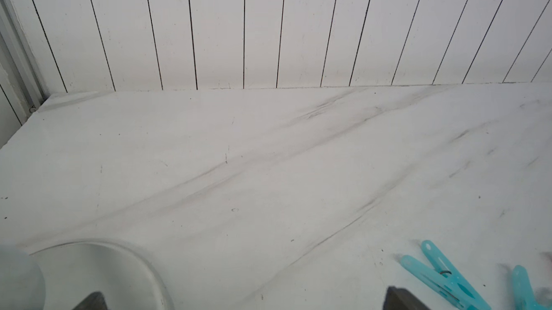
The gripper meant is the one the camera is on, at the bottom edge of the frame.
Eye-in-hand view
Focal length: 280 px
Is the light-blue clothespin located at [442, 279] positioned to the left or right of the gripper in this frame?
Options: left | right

right

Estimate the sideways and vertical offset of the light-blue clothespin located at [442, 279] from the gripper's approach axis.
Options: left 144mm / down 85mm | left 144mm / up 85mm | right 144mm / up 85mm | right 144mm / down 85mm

right 144mm / down 85mm

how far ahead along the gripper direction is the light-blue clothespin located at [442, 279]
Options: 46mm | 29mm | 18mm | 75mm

75mm

